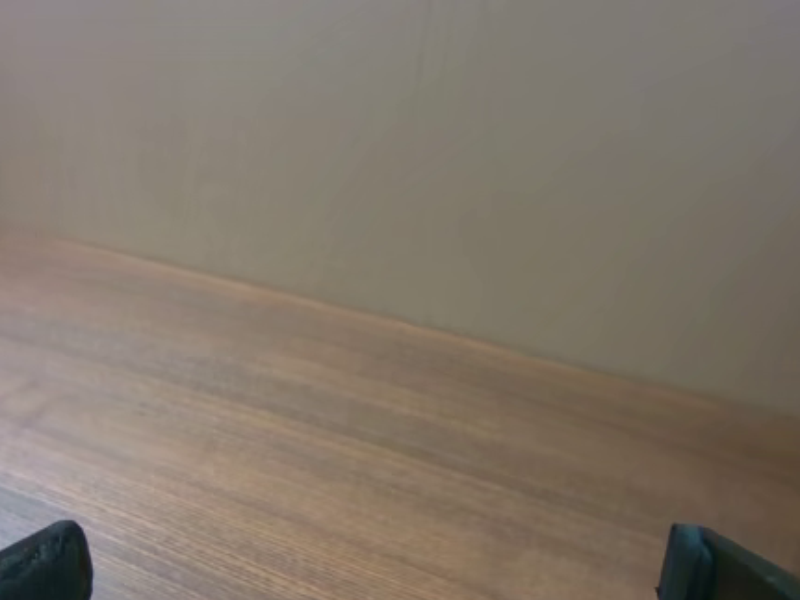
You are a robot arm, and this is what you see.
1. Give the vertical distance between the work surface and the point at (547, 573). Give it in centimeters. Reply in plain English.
The point at (547, 573) is 0.0 cm above the work surface.
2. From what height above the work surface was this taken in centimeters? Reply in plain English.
The camera is 26.4 cm above the work surface.
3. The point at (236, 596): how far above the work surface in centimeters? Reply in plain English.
Relative to the work surface, the height of the point at (236, 596) is 0.0 cm.
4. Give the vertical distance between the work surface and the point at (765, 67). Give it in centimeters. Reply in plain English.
The point at (765, 67) is 29.3 cm above the work surface.
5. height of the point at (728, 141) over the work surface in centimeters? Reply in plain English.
Measured up from the work surface, the point at (728, 141) is at 23.3 cm.
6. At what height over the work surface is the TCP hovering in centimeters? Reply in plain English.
To bring its tips level with the work surface, the hand must descend 19.3 cm.
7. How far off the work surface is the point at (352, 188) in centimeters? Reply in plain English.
Relative to the work surface, the height of the point at (352, 188) is 13.3 cm.
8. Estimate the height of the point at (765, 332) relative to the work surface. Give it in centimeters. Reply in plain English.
Measured up from the work surface, the point at (765, 332) is at 7.6 cm.
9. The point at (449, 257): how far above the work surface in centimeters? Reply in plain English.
Measured up from the work surface, the point at (449, 257) is at 8.1 cm.
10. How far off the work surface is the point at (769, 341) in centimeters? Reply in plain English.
Measured up from the work surface, the point at (769, 341) is at 6.8 cm.
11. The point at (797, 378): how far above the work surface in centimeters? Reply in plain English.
Measured up from the work surface, the point at (797, 378) is at 3.9 cm.
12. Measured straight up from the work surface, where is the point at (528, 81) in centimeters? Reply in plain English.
Measured up from the work surface, the point at (528, 81) is at 25.9 cm.
